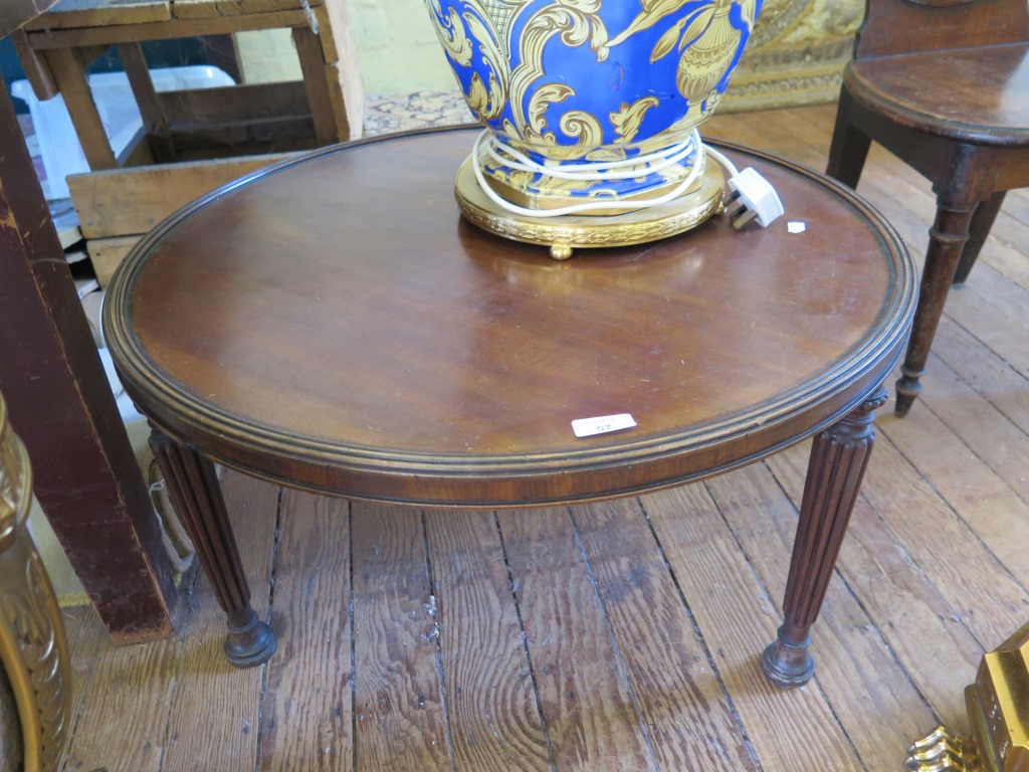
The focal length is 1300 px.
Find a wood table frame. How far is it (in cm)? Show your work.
Pixel: (480, 297)
Endpoints: (111, 340), (888, 371)
Apparent size = sqrt((888 - 111)^2 + (371 - 340)^2) = 778 px
Actual size: about 68.5 cm
Distance from the camera = focal length * actual size / apparent size = 1300 * 68.5 / 778 = 114.5 cm
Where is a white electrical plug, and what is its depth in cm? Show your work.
Pixel: (753, 200)
Endpoints: (736, 175), (768, 225)
Apparent size = sqrt((768 - 736)^2 + (225 - 175)^2) = 59 px
Actual size: about 5.8 cm
Distance from the camera = focal length * actual size / apparent size = 1300 * 5.8 / 59 = 127.8 cm
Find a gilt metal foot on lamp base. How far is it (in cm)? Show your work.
Pixel: (593, 224)
Endpoints: (467, 218), (721, 208)
Apparent size = sqrt((721 - 467)^2 + (218 - 208)^2) = 254 px
Actual size: about 23.7 cm
Distance from the camera = focal length * actual size / apparent size = 1300 * 23.7 / 254 = 121.3 cm
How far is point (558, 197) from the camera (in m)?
1.21
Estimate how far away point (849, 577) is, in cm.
149.4
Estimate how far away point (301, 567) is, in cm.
154.0
